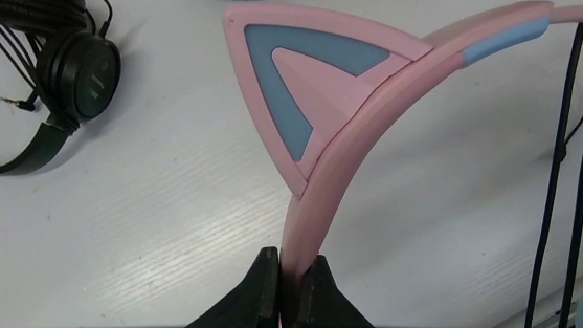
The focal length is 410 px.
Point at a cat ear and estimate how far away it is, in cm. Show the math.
Pixel: (309, 64)
Edges: (235, 5), (354, 112)
Size in pixels = sqrt((354 - 235)^2 + (112 - 5)^2) = 160 px
True size: about 4.2 cm
Depth = focal length * true size / size in pixels = 410 * 4.2 / 160 = 10.8 cm
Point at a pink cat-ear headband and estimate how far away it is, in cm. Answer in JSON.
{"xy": [328, 79], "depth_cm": 11.4}
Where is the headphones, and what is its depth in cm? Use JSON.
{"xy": [74, 74], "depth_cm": 29.4}
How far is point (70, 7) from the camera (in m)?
0.315
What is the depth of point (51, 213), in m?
0.352
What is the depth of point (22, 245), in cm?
35.1
